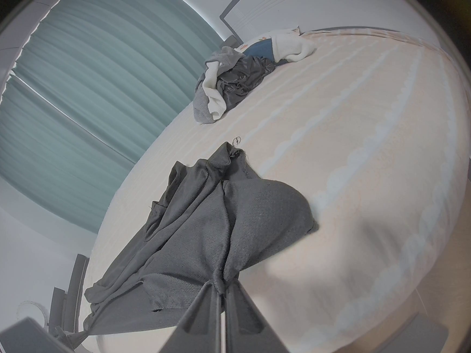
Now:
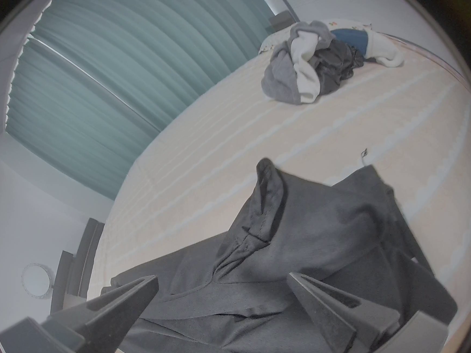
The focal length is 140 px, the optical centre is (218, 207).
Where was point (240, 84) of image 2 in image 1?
[190, 113]
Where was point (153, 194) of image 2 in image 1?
[124, 215]
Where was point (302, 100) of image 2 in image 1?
[214, 118]
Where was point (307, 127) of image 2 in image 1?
[211, 138]
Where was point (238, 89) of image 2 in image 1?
[187, 118]
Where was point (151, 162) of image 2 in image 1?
[126, 191]
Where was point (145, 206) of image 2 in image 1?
[118, 226]
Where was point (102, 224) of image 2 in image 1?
[90, 259]
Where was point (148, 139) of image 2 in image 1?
[126, 172]
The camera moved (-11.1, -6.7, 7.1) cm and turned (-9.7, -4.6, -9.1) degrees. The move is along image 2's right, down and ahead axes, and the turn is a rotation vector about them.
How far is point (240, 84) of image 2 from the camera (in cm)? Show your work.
In image 1: (190, 113)
Lens distortion: too large to triangulate
Depth by eye ≈ 50.3 cm
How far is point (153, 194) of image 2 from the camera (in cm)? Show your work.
In image 1: (124, 215)
Lens distortion: too large to triangulate
Depth by eye ≈ 44.6 cm
